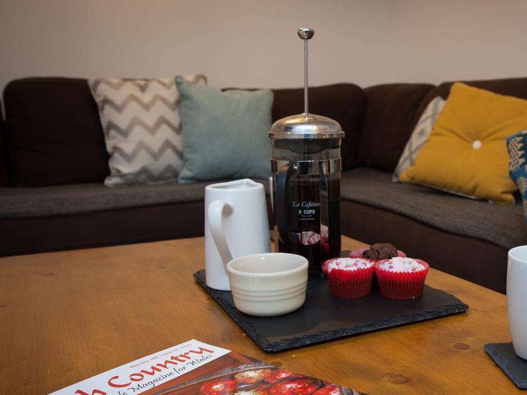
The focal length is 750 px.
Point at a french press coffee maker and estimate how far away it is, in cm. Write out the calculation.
Position in the image: (306, 179)
Edge pixels: (301, 28), (310, 271)
Apparent span = √((310 − 301)² + (271 − 28)²) = 243 px
Real span ≈ 36.9 cm
Depth = focal length × real span / apparent span = 750 × 36.9 / 243 = 113.9 cm
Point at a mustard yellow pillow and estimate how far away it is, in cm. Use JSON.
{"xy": [476, 143], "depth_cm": 210.8}
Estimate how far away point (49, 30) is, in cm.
263.4
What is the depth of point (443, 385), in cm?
89.6
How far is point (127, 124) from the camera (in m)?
2.364
